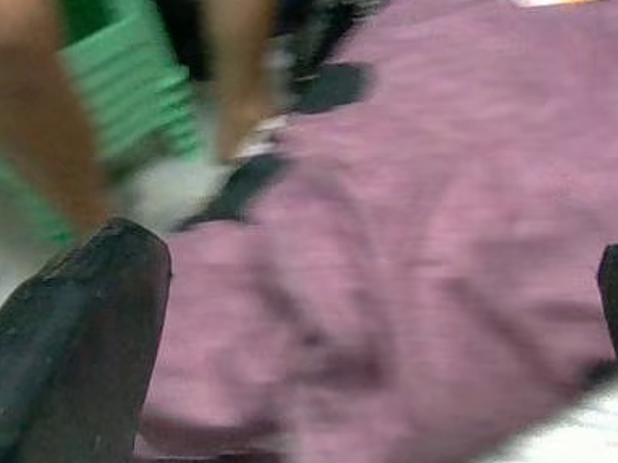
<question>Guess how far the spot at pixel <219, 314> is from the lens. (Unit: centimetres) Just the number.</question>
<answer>36.2</answer>
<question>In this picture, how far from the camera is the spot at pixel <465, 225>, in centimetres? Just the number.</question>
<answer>32.6</answer>
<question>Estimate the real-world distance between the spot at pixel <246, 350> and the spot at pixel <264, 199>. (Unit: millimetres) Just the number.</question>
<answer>95</answer>
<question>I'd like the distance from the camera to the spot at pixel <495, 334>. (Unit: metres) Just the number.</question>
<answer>0.315</answer>
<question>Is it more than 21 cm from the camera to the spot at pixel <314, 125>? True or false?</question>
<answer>true</answer>
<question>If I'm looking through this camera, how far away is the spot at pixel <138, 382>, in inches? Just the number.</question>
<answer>3.5</answer>
